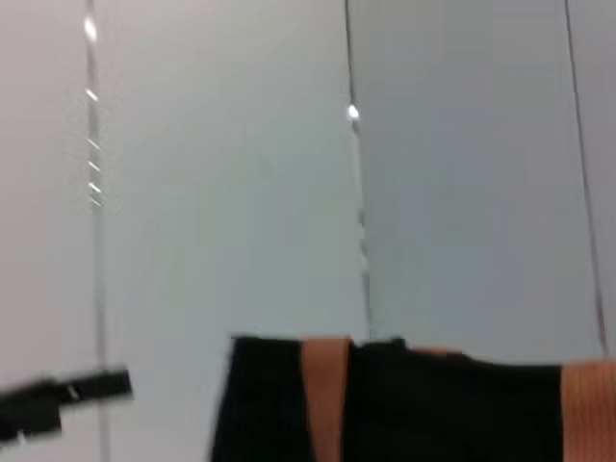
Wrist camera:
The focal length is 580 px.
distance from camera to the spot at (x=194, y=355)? Somewhere near 765 mm.
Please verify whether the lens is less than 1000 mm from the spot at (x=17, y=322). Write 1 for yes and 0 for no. 1
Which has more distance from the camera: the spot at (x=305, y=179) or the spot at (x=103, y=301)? the spot at (x=305, y=179)
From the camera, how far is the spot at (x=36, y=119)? I'd estimate 695 mm.
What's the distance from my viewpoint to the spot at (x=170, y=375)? I'd say 750 mm.
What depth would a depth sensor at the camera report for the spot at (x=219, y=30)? Roughly 810 mm.
